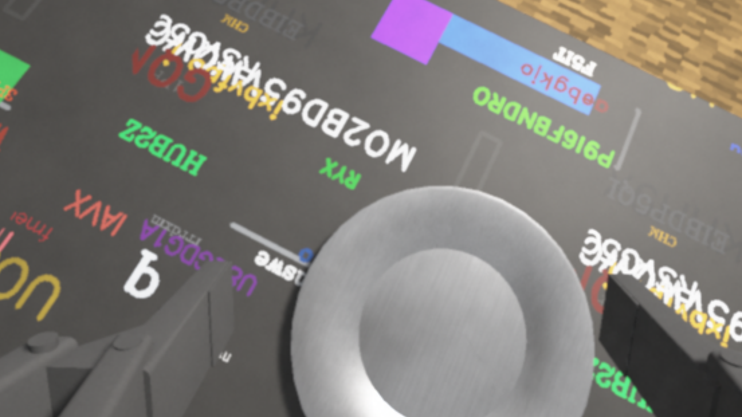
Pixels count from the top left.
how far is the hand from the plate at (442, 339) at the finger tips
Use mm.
237 millimeters away.
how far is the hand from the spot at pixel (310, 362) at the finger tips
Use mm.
230 millimeters away.
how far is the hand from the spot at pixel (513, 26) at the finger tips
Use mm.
343 millimeters away.
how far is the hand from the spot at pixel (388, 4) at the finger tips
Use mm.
335 millimeters away.
